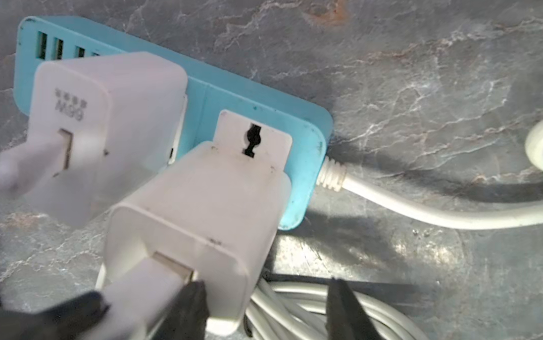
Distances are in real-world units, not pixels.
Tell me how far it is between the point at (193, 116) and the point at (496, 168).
13.3 cm

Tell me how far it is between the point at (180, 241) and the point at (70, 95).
5.2 cm

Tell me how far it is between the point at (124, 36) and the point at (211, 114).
6.7 cm

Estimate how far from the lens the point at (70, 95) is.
9.8 cm

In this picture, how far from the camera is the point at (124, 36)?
16.1 cm

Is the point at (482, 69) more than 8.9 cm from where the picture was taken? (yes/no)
Yes

